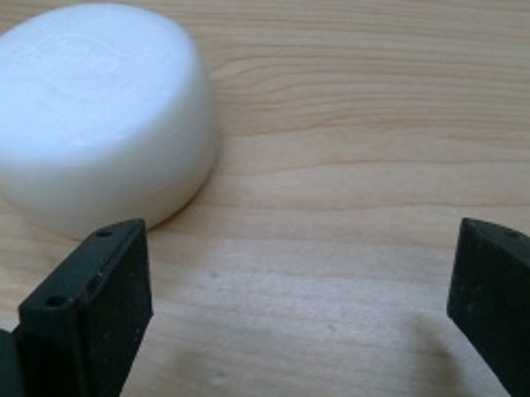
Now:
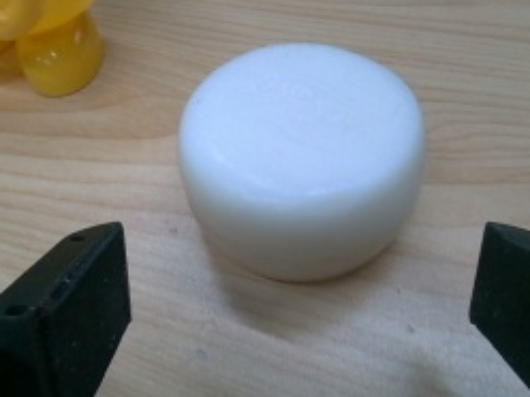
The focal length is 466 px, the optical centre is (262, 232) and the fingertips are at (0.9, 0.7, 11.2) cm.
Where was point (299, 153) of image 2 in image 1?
[67, 107]
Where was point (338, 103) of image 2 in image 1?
[113, 55]
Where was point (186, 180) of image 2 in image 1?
out of view
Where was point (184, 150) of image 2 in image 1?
out of view
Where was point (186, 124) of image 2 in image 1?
out of view
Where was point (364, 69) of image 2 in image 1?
[143, 21]
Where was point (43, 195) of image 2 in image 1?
out of view
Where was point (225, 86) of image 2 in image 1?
[4, 50]
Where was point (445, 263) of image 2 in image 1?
[254, 208]
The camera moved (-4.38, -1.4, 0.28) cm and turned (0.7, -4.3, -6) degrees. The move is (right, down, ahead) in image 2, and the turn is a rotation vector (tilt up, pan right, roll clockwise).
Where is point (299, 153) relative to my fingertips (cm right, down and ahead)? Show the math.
Same point in image 1: (67, 107)
Lens distortion: small
Corrected for the turn = (67, 107) rotated by (-0.7, 4.3, 6) degrees = (121, 99)
Disparity in x = 121 − 299 = -178 px
Pixels from centre = 121 − 262 = -141 px
Depth = (focal length × move right − pixels from centre × move ahead) / disparity = (466 × (-4.38) − (-141) × 0.28) / (-178) = (-2041.08 − (-39.48)) / (-178) = -2001.6 / (-178) = 11.2 cm
Right of the camera = (x − centre x) × depth / focal length = (299 − 262) × 11.2 / 466 = 0.9 cm
Down from the camera = (y − centre y) × depth / focal length = (153 − 232) × 11.2 / 466 = -1.9 cm
From the fingertips = (right, down, depth) − fingertips = (0.9, -1.9, 11.2) − (0.9, 0.7, 11.2) = (0.0, -2.6, 0.0) cm
Between the fingers? no
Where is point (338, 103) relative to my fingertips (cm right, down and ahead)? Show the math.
Same point in image 1: (113, 55)
Lens distortion: small
Corrected for the turn = (113, 55) rotated by (-0.7, 4.3, 6) degrees = (170, 52)
Disparity in x = 170 − 338 = -168 px
Pixels from centre = 170 − 262 = -92 px
Depth = (focal length × move right − pixels from centre × move ahead) / disparity = (466 × (-4.38) − (-92) × 0.28) / (-168) = (-2041.08 − (-25.76)) / (-168) = -2015.32 / (-168) = 12.0 cm
Right of the camera = (x − centre x) × depth / focal length = (338 − 262) × 12.0 / 466 = 2.0 cm
Down from the camera = (y − centre y) × depth / focal length = (103 − 232) × 12.0 / 466 = -3.3 cm
From the fingertips = (right, down, depth) − fingertips = (2.0, -3.3, 12.0) − (0.9, 0.7, 11.2) = (1.1, -4.0, 0.8) cm
Between the fingers? no
